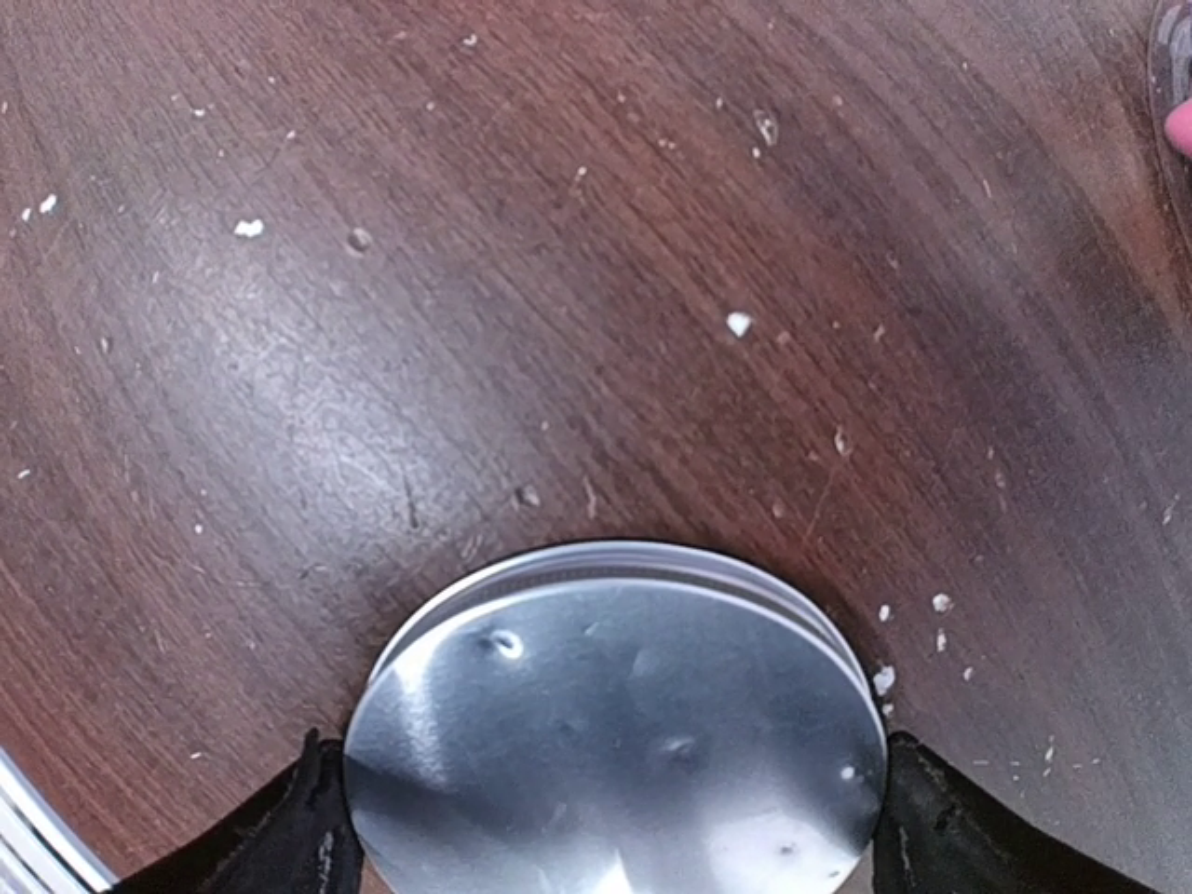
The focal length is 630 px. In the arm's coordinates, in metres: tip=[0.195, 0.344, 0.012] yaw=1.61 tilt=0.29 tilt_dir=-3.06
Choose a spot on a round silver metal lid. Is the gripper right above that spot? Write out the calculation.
Round silver metal lid: pixel (606, 717)
Spot straight below the gripper: (615, 781)
Offset right in the image ~ -0.001 m
Offset up in the image ~ 0.020 m
Image right, in the arm's axes = (cos(yaw), sin(yaw)) = (cos(1.61), sin(1.61)) = (-0.039, 0.999)
Image up, in the arm's axes = (-sin(yaw), cos(yaw)) = (-0.999, -0.039)
Move = offset right * image right + offset up * image up = -0.001 * (-0.039, 0.999) + 0.020 * (-0.999, -0.039) = (-0.020, -0.002) m
Target = tip + move = (0.195, 0.344) + (-0.020, -0.002) = (0.175, 0.342) m
Length of the move = sqrt((-0.020)**2 + (-0.002)**2) = 0.02010 m
Lined up (within 0.02 m)? 0.02010 >= 0.02, so no
